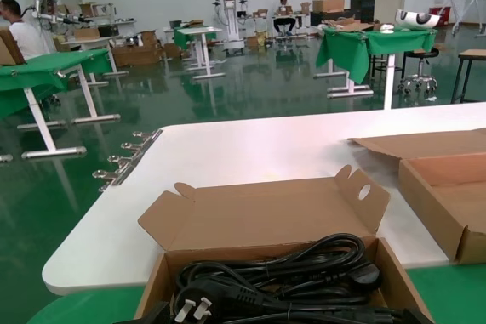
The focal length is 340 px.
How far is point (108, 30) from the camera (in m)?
6.073
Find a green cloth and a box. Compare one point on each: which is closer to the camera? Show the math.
Green cloth: pixel (349, 49), depth ≈ 272.7 cm
Box: pixel (329, 4), depth ≈ 394.7 cm
Depths: 272.7 < 394.7
Answer: green cloth
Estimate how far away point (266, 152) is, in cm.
72.0
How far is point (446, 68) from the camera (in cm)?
446.1
